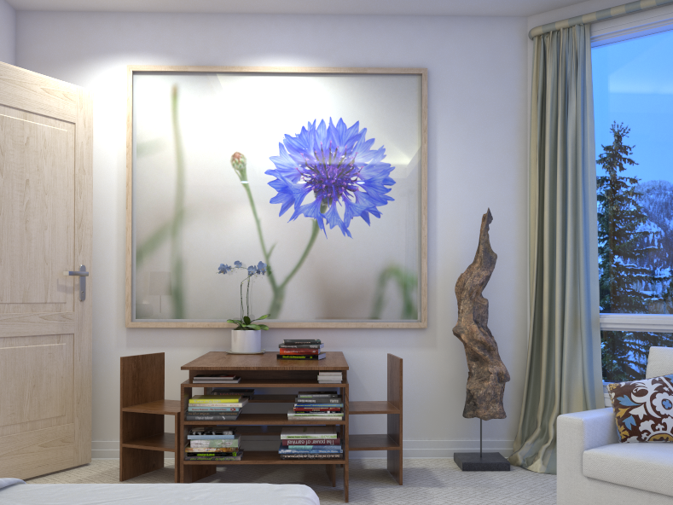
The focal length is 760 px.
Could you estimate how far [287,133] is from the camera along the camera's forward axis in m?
4.28

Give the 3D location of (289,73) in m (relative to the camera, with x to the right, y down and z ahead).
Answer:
(-0.26, -1.00, 4.30)

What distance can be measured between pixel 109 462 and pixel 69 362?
2.01 feet

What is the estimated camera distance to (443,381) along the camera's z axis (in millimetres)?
4232

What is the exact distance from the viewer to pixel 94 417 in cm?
417

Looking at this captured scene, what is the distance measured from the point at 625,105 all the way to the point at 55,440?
11.3 feet

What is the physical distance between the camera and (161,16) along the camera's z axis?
431 cm

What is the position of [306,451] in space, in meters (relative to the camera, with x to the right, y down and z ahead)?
(-0.13, 0.88, 3.30)

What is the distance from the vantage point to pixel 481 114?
4323 millimetres

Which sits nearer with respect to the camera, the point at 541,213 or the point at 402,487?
the point at 402,487

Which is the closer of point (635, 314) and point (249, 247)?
point (635, 314)

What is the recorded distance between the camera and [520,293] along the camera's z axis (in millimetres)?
4270

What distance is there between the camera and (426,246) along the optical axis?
4.24 m

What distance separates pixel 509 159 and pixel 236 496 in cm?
322

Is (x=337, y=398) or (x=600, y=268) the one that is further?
(x=600, y=268)

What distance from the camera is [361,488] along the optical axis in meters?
3.53

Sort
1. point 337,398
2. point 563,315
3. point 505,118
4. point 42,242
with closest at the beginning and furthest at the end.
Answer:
point 337,398, point 42,242, point 563,315, point 505,118

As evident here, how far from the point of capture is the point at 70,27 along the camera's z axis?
429cm

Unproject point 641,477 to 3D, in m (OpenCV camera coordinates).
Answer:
(1.06, 0.78, 2.60)

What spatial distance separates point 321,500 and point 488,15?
2.80 m

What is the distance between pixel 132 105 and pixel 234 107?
1.87 feet

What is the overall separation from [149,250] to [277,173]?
2.74ft

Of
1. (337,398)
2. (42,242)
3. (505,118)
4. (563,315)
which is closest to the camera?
(337,398)
